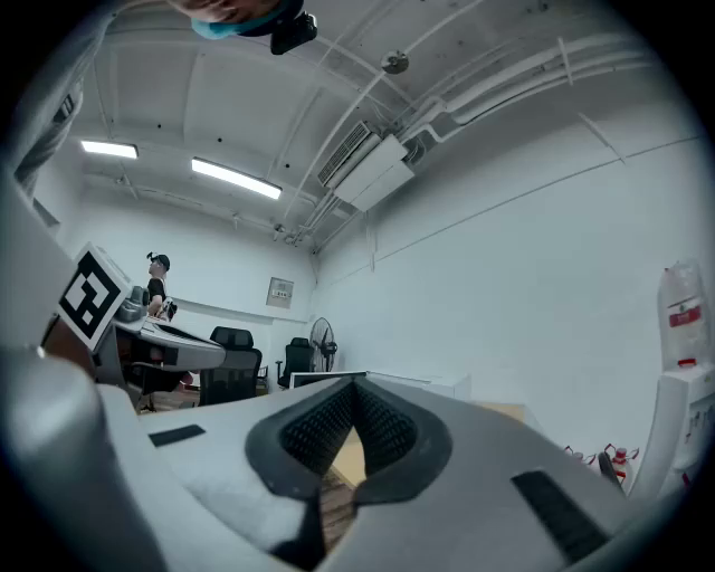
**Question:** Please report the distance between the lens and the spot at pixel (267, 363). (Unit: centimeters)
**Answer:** 259.1 centimeters

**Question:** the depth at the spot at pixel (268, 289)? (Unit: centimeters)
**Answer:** 285.3 centimeters

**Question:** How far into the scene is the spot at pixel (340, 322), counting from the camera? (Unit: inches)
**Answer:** 93.5 inches

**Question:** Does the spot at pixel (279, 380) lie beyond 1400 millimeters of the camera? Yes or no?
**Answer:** yes

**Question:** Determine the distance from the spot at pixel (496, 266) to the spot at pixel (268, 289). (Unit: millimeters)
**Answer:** 3191 millimeters

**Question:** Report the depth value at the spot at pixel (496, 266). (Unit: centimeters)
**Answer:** 97.6 centimeters

